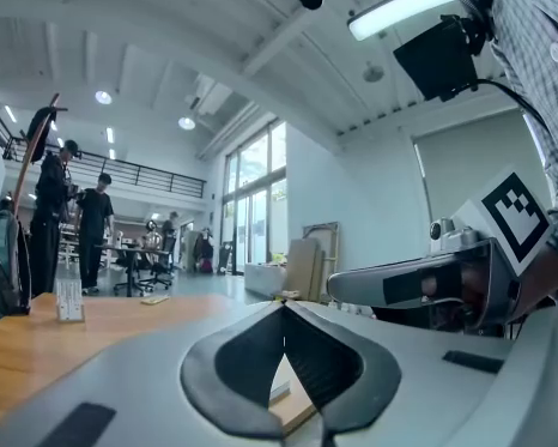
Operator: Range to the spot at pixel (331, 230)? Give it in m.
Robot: 2.832 m
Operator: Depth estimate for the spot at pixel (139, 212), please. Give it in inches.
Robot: 194.3 in
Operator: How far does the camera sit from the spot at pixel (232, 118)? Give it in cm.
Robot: 438.6 cm
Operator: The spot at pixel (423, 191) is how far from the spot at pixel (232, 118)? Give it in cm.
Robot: 468.4 cm
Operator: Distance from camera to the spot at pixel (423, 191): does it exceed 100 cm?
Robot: yes
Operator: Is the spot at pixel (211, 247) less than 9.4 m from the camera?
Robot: yes
